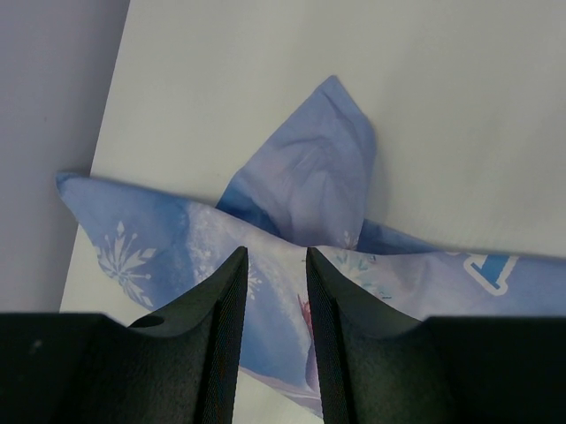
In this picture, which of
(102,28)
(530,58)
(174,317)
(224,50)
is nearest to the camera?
(174,317)

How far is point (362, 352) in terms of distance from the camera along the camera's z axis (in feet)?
0.178

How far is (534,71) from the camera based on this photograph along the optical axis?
0.255 meters

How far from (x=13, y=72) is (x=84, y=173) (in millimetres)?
155

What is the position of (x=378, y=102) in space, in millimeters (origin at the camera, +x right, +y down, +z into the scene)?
(84, -99, 305)

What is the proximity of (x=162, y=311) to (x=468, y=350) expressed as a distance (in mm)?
70

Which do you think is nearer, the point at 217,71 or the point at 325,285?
the point at 325,285

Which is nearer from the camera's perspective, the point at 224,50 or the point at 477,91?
the point at 477,91

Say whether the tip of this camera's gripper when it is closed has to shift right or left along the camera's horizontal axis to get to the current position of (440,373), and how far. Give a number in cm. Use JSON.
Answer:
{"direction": "right", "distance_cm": 1.9}

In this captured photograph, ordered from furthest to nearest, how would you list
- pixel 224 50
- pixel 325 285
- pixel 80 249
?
1. pixel 80 249
2. pixel 224 50
3. pixel 325 285

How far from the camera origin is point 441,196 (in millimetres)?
287

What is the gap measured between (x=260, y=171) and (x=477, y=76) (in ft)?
0.682

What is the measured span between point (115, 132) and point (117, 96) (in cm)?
4.6

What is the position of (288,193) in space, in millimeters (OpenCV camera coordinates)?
(5, -20, 335)

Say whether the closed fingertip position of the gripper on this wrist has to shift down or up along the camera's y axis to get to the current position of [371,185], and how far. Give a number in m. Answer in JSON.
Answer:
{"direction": "up", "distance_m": 0.043}

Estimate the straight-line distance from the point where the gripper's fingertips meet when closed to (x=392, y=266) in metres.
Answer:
0.167

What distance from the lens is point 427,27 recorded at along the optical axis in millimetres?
286

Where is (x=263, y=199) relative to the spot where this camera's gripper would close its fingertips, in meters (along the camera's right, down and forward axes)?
(-0.018, -0.033, 0.210)

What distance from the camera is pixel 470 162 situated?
0.906 ft

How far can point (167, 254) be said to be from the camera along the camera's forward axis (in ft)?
1.355

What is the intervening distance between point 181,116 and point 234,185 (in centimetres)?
11.1

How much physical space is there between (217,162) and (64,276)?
14.24 inches

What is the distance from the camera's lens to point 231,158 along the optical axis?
376 millimetres

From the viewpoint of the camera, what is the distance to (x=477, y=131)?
0.273 metres

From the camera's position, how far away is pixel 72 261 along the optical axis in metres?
0.510

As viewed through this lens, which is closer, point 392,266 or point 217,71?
point 392,266

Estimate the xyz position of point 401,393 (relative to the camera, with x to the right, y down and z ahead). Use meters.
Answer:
(0.015, 0.024, 0.045)
